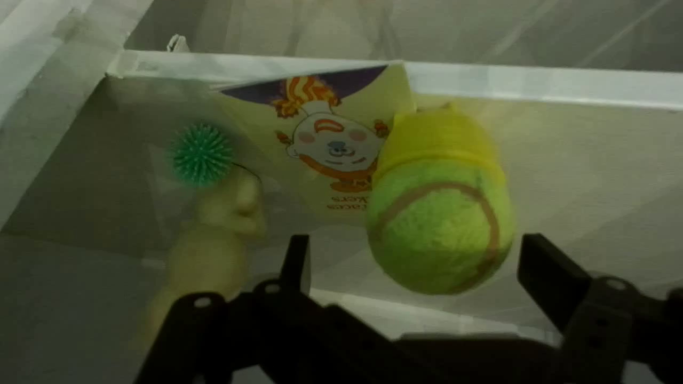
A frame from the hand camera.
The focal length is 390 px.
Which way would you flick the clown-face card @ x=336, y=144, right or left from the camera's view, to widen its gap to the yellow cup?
left
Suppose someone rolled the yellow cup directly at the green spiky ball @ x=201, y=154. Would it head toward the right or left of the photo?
left
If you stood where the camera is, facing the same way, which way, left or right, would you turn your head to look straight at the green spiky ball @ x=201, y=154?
left
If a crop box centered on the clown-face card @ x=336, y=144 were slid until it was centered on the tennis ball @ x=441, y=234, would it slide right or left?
right
